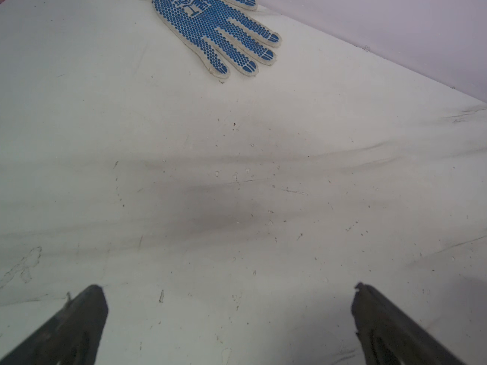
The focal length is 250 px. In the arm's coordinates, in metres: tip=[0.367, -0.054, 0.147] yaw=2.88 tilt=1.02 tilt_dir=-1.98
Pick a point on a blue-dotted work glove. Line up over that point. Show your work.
Blue-dotted work glove: pixel (211, 18)
Spot straight below the gripper: (198, 307)
Error right in the picture ≈ -0.008 m, after correcting for the viewing angle (in raw pixels, the point is right of the landing spot)
Error up in the picture ≈ 0.330 m
Picture right, in the arm's axes = (cos(yaw), sin(yaw)) = (cos(2.88), sin(2.88)) = (-0.966, 0.259)
Picture up, in the arm's axes = (-sin(yaw), cos(yaw)) = (-0.259, -0.966)
Move = error right × picture right + error up × picture up = -0.008 × (-0.966, 0.259) + 0.330 × (-0.259, -0.966) = (-0.078, -0.321) m
Goal = tip + move = (0.367, -0.054) + (-0.078, -0.321) = (0.289, -0.375) m
Length of the move = √((-0.078)² + (-0.321)²) = 0.330 m
Lined up before the move (within 0.02 m)? 0.330 ≥ 0.02, so no
